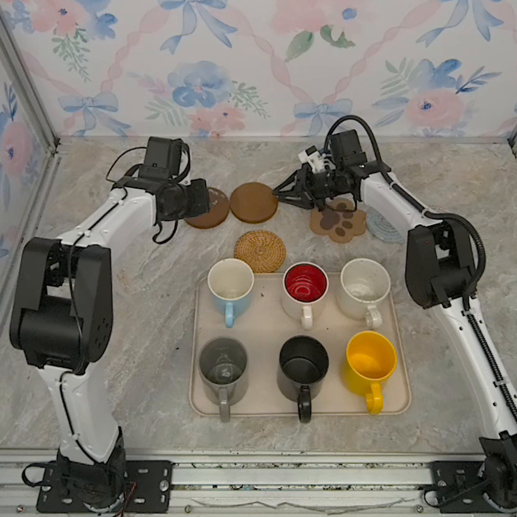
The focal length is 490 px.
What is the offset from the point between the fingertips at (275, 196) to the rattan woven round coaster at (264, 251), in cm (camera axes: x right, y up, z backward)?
-2.8, -11.5, 8.7
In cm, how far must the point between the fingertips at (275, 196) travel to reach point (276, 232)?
9.4
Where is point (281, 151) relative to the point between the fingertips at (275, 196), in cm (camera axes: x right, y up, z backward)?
1.7, 10.9, -10.1
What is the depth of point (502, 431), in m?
0.67
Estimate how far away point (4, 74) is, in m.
1.06
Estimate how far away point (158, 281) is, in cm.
98.5
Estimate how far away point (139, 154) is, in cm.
120.3
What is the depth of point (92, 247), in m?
0.53
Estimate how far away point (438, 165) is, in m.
1.18
